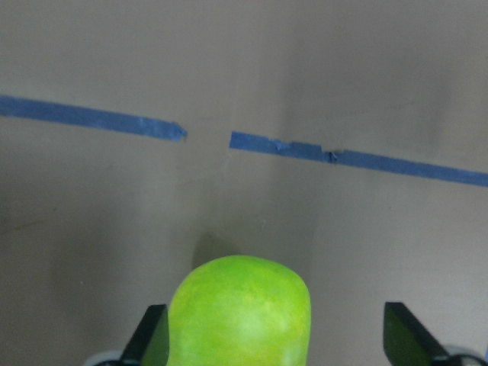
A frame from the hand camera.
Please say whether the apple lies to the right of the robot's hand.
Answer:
nope
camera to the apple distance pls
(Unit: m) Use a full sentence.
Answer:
The camera's distance to the apple comes out to 0.165 metres.
